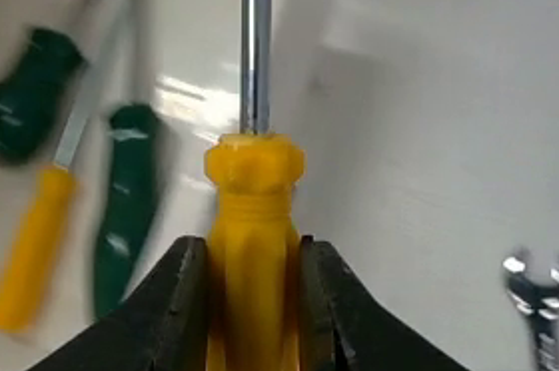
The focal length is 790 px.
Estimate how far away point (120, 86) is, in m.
0.350
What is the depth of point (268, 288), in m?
0.130
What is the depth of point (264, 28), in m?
0.139
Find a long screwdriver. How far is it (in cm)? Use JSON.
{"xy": [30, 260], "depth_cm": 31.5}
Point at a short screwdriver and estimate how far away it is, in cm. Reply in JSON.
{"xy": [16, 114], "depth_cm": 33.2}
